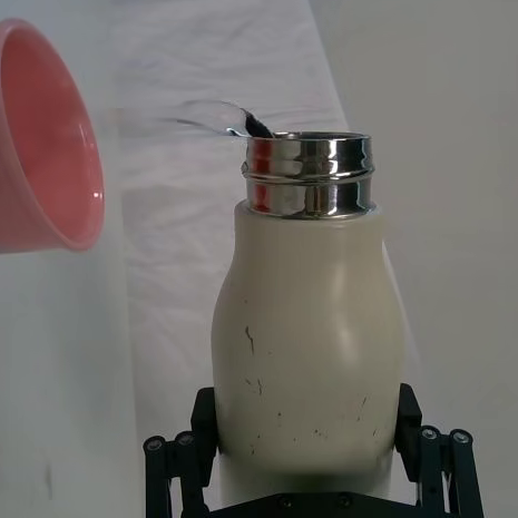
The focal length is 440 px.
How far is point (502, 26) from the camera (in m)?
0.800
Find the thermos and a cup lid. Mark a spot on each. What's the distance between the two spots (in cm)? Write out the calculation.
Thermos: at (306, 362), depth: about 13.9 cm
Cup lid: at (6, 140), depth: about 10.1 cm
Difference in the image plane: about 9.3 cm
Depth difference = 13.9 - 10.1 = 3.8 cm
Straight-line distance = sqrt(difference in the image plane^2 + depth difference^2) = sqrt(9.3^2 + 3.8^2) = 10.0 cm
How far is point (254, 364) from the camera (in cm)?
14.3
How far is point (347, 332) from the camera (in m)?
0.139
